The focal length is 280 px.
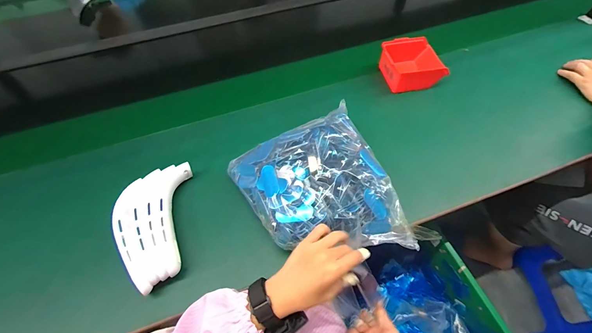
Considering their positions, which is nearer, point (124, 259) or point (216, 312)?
point (216, 312)

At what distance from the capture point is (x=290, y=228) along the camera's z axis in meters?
0.422

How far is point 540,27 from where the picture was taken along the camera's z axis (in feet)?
2.710

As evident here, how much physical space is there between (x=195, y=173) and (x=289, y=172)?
0.753 feet

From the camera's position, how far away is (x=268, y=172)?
454mm

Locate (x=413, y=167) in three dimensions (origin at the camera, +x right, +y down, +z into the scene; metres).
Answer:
(0.300, 0.003, 0.713)

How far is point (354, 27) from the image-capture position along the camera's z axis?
1.737m

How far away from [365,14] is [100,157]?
5.373ft

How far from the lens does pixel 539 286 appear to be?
3.217 ft

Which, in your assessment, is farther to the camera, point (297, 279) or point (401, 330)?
point (401, 330)

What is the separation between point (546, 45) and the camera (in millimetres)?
769

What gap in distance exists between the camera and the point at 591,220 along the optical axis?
2.239ft

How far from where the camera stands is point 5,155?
0.624m

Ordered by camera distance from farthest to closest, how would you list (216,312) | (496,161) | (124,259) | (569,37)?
(569,37) → (496,161) → (124,259) → (216,312)

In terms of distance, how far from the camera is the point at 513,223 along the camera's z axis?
787 millimetres

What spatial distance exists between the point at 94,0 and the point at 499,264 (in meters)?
1.702

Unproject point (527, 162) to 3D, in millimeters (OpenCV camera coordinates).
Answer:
(491, -10, 594)

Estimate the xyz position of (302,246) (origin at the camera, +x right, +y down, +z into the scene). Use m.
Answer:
(0.009, 0.113, 0.396)

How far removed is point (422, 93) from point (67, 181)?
80.7 cm

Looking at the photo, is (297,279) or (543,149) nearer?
(297,279)

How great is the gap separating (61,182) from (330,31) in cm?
165.2

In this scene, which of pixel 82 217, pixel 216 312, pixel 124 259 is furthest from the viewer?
pixel 82 217

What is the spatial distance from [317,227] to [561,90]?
2.301ft
